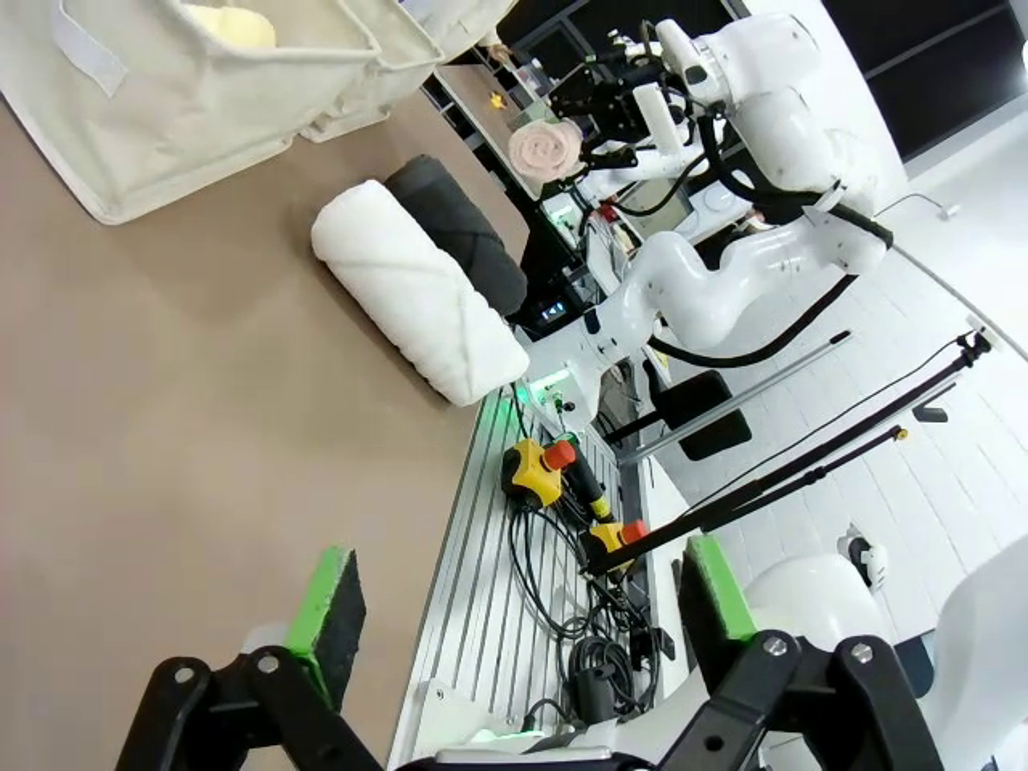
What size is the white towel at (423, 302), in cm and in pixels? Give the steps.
Physical size ~ 20.8 cm
Endpoints: (334, 200), (497, 387)
Size in pixels = sqrt((497 - 334)**2 + (387 - 200)**2) = 248 px
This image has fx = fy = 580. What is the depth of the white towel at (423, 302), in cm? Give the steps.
Depth = focal length * physical size / size in pixels = 580 * 20.8 / 248 = 48.6 cm
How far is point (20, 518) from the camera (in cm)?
17.8
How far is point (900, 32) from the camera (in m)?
2.97
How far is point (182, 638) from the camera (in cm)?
22.0
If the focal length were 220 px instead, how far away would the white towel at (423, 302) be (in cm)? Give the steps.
Depth = focal length * physical size / size in pixels = 220 * 20.8 / 248 = 18.5 cm
